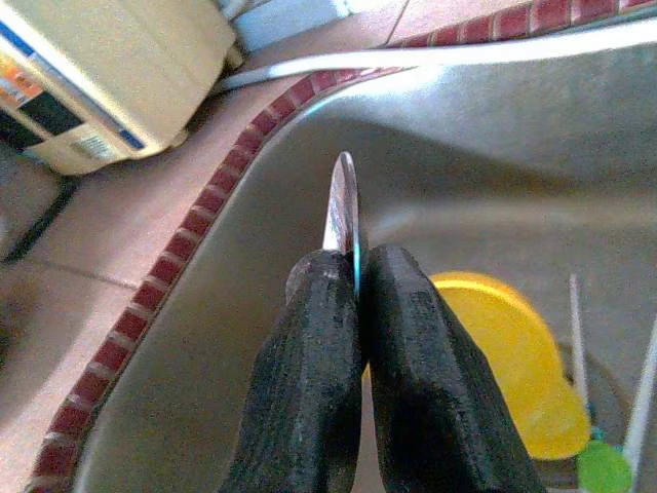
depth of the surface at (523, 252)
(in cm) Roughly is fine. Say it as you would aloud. Thirty centimetres
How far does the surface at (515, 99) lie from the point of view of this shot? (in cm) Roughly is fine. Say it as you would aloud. Twenty-three centimetres
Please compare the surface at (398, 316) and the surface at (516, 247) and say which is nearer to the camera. The surface at (398, 316)
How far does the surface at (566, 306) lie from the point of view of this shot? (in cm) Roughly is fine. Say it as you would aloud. Twenty-seven centimetres
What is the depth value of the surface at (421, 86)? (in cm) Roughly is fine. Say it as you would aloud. Twenty-five centimetres
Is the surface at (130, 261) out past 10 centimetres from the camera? Yes
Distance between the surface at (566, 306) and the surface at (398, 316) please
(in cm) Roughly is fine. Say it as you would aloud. Twenty-five centimetres
